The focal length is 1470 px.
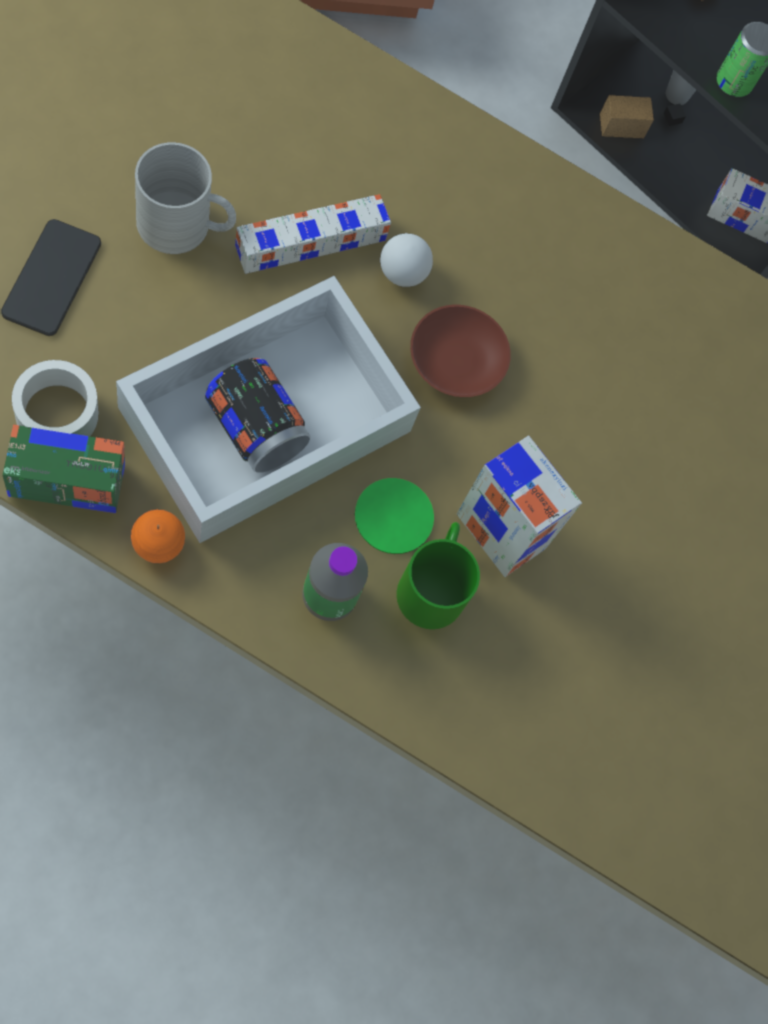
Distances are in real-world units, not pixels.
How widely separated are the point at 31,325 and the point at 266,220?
0.320m

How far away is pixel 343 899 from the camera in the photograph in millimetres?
2302

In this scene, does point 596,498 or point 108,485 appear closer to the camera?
point 108,485

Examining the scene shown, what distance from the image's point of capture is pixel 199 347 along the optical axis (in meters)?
1.749

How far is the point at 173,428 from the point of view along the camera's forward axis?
5.861 ft

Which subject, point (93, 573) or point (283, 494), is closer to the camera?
point (283, 494)

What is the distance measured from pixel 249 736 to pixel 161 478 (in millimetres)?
727

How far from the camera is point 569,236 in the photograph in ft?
6.442

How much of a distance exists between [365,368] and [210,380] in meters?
0.192

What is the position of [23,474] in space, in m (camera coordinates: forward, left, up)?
(1.668, 0.409, 0.043)

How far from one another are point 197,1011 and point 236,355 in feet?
3.384

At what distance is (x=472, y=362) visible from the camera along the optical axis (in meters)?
1.874

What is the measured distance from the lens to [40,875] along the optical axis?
224.9cm

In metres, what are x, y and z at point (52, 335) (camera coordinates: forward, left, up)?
(1.805, 0.407, 0.217)

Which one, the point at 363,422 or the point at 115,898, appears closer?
the point at 363,422

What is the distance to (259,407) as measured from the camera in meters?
1.718

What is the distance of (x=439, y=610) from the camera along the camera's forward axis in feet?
5.494
